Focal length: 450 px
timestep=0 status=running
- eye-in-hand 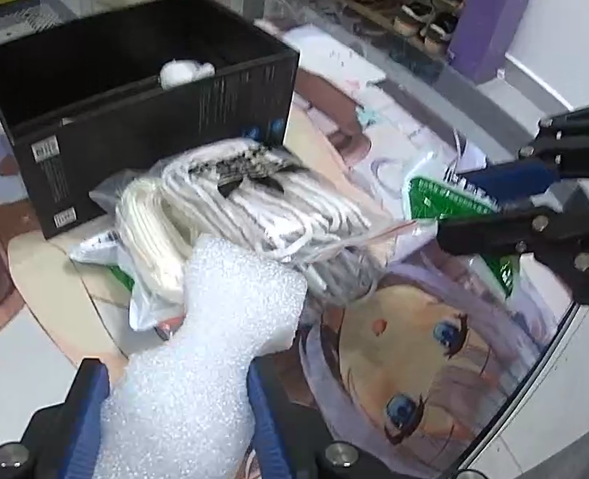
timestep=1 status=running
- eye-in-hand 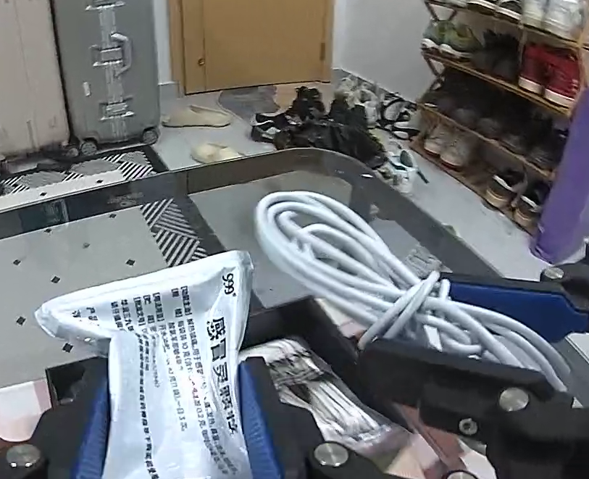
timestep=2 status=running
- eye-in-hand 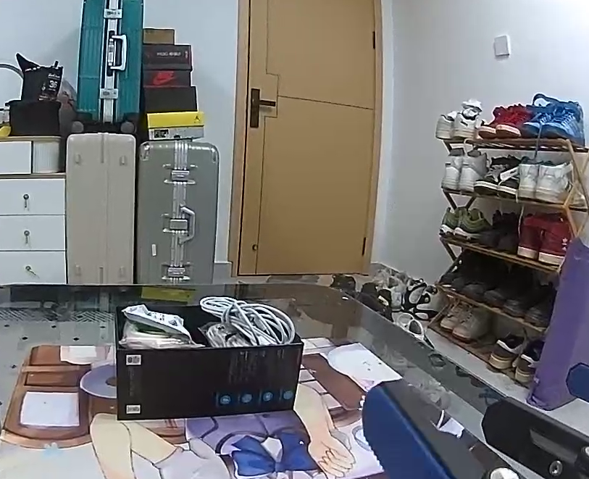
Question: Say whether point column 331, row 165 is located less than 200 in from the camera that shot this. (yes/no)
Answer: Yes

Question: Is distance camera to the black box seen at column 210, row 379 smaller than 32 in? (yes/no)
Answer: Yes

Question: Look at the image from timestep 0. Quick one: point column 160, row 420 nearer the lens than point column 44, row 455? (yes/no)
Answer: No

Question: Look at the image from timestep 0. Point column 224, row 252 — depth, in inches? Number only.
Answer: 5.2

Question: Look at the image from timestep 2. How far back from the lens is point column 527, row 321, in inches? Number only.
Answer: 57.5

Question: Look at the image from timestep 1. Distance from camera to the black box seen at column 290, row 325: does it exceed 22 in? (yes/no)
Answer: No

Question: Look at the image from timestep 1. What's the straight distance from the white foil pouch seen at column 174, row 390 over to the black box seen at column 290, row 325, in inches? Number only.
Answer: 7.3

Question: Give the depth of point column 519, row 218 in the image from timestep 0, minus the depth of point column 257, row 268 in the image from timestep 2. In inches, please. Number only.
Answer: -94.3

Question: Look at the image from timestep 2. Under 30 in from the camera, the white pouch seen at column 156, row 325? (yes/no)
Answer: Yes

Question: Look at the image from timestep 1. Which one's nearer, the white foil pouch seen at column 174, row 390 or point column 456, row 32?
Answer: white foil pouch seen at column 174, row 390

